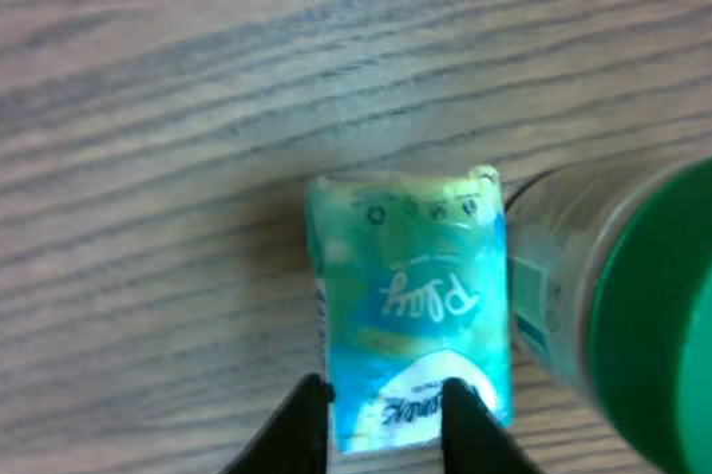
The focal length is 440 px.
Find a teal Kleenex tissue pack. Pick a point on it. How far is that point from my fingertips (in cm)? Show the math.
Where the fingertips would meet: pixel (395, 398), depth ≈ 9.5 cm
Teal Kleenex tissue pack: pixel (404, 229), depth ≈ 10.3 cm
Forward = object depth - fingertip depth = 10.3 - 9.5 = 0.8 cm
Right of the fingertips ≈ 0.2 cm
Down from the fingertips ≈ -3.7 cm
Straight-line distance = √(forward² + right² + down²) = √(0.8² + 0.2² + (-3.7)²) = 3.8 cm
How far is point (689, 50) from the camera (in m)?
0.145
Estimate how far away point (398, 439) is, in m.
0.110
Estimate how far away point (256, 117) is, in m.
0.128
